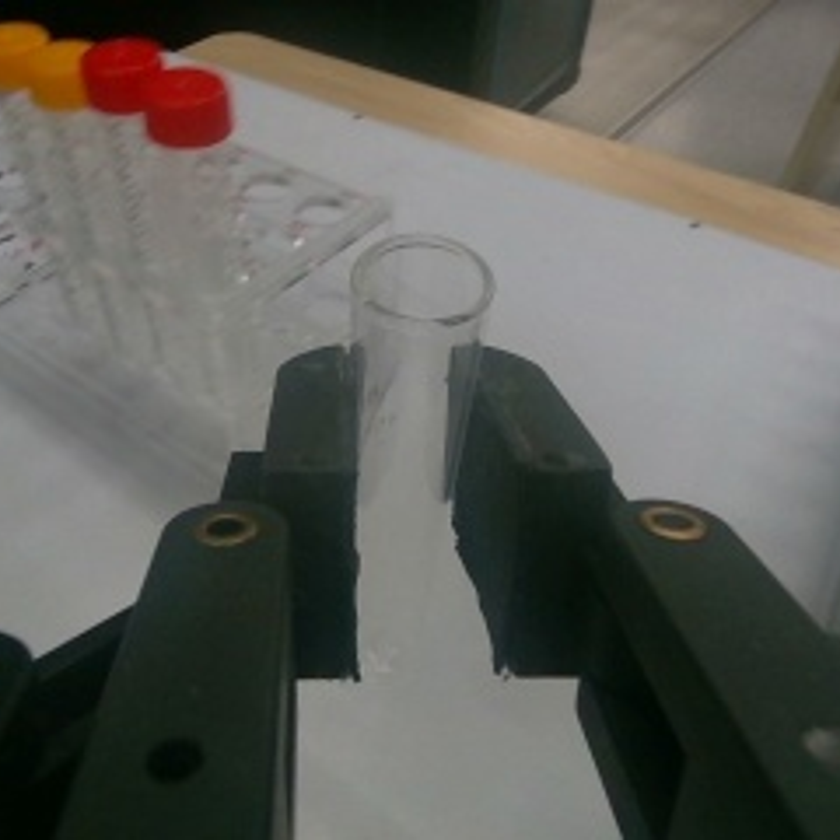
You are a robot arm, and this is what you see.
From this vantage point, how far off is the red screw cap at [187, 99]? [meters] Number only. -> 0.169
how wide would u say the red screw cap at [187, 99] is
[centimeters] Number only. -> 1.9
